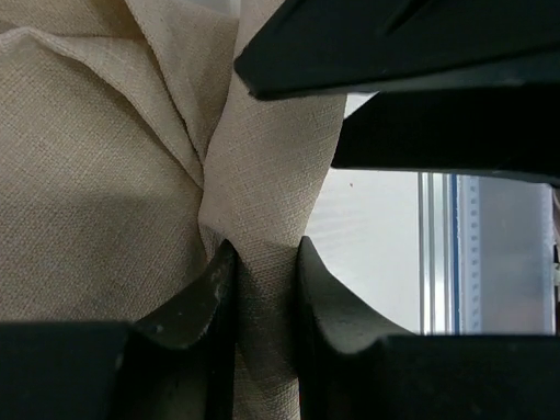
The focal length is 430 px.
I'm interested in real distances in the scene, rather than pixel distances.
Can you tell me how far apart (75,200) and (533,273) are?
2.132ft

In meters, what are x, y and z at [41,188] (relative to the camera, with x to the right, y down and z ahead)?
(-0.061, -0.006, 0.107)

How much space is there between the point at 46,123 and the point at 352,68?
0.079 metres

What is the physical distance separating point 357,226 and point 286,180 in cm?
11.9

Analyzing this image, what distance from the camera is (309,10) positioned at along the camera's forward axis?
0.309 feet

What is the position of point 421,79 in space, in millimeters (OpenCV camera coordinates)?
(27, -25, 81)

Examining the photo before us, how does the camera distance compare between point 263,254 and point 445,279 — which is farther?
point 445,279

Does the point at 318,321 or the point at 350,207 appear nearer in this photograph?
the point at 318,321

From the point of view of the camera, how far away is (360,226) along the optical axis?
0.776 ft

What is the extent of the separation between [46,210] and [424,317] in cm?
26.4

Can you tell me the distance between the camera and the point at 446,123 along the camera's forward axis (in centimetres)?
15.1

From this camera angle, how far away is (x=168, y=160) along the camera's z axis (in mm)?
138

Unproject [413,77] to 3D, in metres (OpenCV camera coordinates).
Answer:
(0.025, -0.025, 0.081)

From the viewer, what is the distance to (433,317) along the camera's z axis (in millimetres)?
316

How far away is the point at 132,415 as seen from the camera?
31 mm

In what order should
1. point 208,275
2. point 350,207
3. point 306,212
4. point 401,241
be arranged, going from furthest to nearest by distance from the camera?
1. point 401,241
2. point 350,207
3. point 306,212
4. point 208,275

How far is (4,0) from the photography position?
100 millimetres

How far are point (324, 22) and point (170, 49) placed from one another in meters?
0.064

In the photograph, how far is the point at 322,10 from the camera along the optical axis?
93 millimetres

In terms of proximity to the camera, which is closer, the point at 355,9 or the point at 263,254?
the point at 355,9

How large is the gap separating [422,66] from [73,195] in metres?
0.092

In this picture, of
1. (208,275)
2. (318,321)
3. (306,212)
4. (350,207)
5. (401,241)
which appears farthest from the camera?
(401,241)

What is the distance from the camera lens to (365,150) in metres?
0.160
